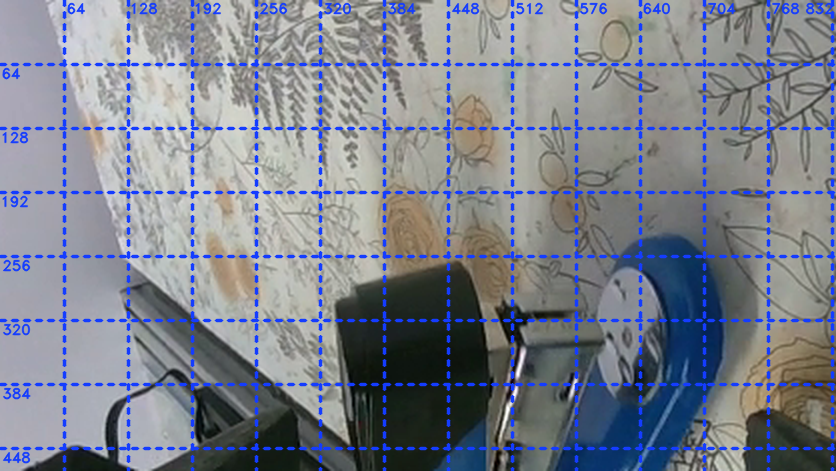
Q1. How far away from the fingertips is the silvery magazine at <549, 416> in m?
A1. 0.018 meters from the fingertips.

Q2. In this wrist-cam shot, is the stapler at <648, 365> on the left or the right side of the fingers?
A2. From what I can see, right.

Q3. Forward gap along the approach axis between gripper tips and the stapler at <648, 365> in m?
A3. The stapler at <648, 365> is 0.012 meters ahead.

